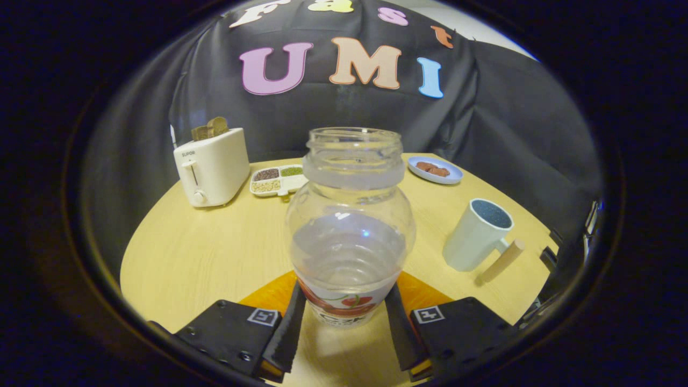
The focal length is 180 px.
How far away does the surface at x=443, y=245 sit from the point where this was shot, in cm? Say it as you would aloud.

Twenty-seven centimetres

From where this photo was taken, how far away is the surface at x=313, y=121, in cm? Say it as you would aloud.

Sixty-four centimetres

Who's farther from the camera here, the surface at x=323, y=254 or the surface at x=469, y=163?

The surface at x=469, y=163

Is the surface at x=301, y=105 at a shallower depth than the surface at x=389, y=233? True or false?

False

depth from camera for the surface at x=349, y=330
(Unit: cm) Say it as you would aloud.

Fourteen centimetres

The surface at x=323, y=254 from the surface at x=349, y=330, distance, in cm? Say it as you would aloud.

Fifteen centimetres

